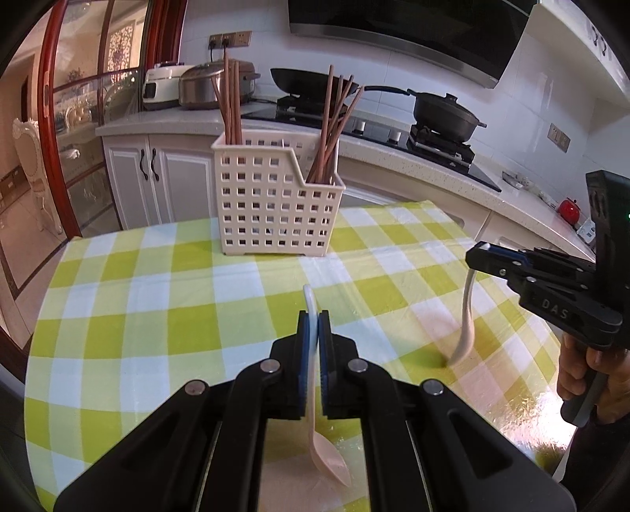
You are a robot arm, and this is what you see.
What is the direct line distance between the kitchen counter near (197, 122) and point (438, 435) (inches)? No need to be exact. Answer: A straight line from the kitchen counter near (197, 122) to point (438, 435) would be 30in long.
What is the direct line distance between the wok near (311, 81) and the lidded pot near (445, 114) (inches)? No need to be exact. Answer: A straight line from the wok near (311, 81) to the lidded pot near (445, 114) would be 16in long.
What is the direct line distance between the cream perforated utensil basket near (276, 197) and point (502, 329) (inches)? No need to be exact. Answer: A straight line from the cream perforated utensil basket near (276, 197) to point (502, 329) would be 15in long.
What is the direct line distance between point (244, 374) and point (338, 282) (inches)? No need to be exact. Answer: A straight line from point (244, 374) to point (338, 282) would be 9in long.
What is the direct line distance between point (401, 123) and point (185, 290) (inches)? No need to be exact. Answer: A straight line from point (401, 123) to point (185, 290) would be 43in long.
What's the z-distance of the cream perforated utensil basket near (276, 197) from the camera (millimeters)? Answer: From where the picture was taken, the cream perforated utensil basket near (276, 197) is about 258mm away.
